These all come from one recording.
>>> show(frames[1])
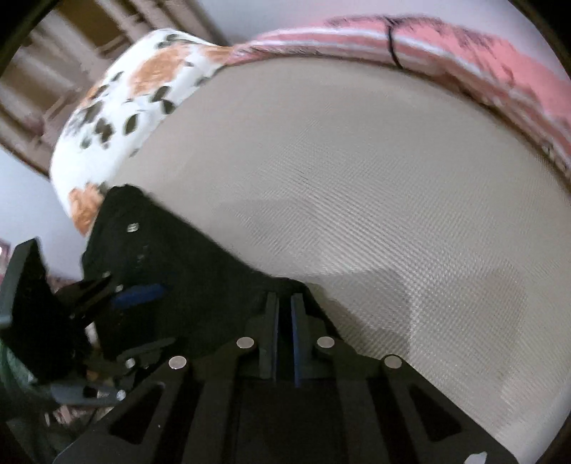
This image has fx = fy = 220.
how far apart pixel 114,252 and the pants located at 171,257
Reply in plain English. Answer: The distance of pixel 114,252 from the pants located at 171,257 is about 9.0cm.
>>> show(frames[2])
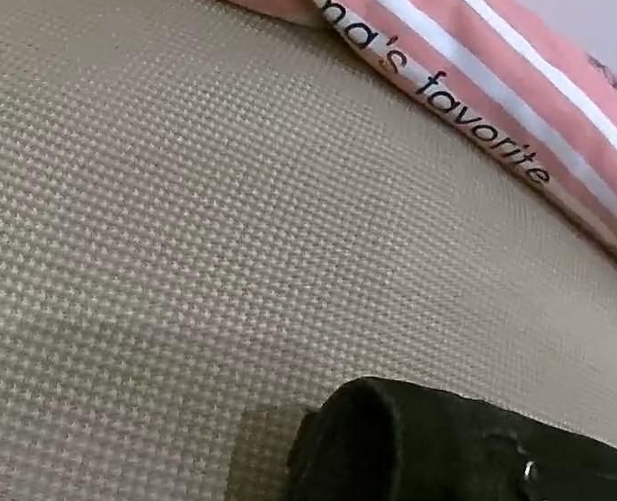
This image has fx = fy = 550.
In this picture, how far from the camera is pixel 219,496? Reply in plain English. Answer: From where the picture was taken, pixel 219,496 is about 11.4cm away.
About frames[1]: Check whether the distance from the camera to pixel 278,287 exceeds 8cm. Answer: Yes
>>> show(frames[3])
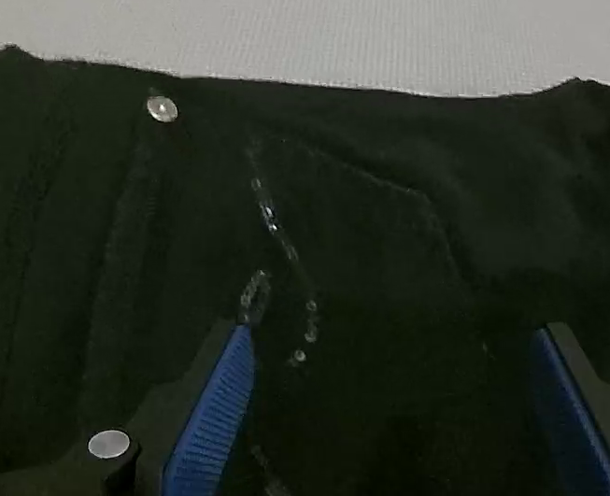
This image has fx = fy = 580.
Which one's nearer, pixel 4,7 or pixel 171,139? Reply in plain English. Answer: Comparing how far pixel 4,7 and pixel 171,139 are from the camera, the nearer is pixel 171,139.
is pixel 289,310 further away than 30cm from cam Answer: No
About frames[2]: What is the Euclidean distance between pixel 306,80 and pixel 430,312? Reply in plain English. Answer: The straight-line distance between pixel 306,80 and pixel 430,312 is 9.3cm.
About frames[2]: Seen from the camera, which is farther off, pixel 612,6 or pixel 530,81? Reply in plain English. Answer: Depth comparison of pixel 612,6 and pixel 530,81: the farther is pixel 612,6.
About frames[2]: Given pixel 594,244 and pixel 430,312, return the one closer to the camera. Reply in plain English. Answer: Between pixel 594,244 and pixel 430,312, the one closer to the camera is pixel 430,312.
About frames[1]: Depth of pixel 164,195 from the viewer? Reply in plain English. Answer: Pixel 164,195 lies at roughly 25.8cm from the camera.
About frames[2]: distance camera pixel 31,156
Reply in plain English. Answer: The camera is separated from pixel 31,156 by 13.0cm.
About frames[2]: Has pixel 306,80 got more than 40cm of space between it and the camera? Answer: No
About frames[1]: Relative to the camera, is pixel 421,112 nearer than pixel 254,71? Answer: Yes
